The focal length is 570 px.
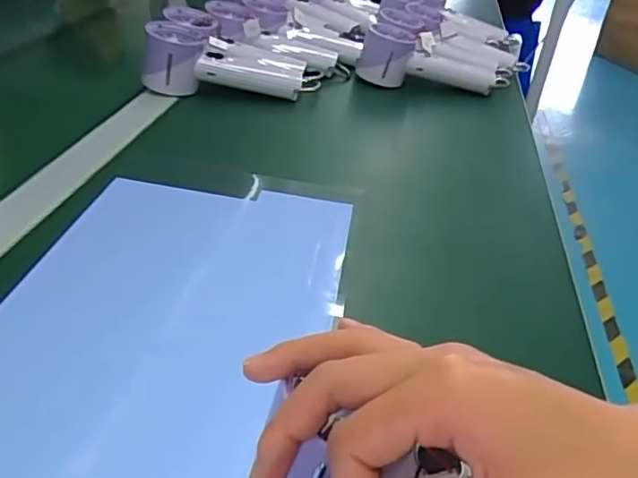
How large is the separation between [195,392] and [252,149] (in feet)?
0.756

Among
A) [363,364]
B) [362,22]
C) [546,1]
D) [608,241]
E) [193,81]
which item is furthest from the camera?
[546,1]

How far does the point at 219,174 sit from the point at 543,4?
235.9cm

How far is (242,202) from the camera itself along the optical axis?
1.564 feet

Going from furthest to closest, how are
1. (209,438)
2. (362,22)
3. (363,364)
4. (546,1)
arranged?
(546,1) → (362,22) → (209,438) → (363,364)

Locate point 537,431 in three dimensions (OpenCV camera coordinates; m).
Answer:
(0.066, 0.058, 0.174)

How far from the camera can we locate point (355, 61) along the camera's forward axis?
2.493 ft

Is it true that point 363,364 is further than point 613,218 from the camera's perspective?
No

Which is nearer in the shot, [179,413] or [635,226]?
[179,413]

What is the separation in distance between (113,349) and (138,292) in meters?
0.050

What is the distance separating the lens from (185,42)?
63.2 centimetres

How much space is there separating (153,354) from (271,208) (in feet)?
0.511

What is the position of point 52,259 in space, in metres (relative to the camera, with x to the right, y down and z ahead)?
(-0.215, 0.016, 0.464)

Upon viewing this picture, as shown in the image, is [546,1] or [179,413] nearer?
[179,413]

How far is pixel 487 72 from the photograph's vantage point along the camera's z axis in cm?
75.8

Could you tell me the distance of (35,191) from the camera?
0.475m

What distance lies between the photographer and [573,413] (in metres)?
0.180

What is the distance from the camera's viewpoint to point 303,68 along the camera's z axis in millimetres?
682

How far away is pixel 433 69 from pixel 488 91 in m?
0.080

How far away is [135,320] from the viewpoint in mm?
476

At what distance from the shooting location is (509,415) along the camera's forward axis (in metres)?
0.176

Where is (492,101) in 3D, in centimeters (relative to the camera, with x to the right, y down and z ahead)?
(22.0, -17.5, 73.0)
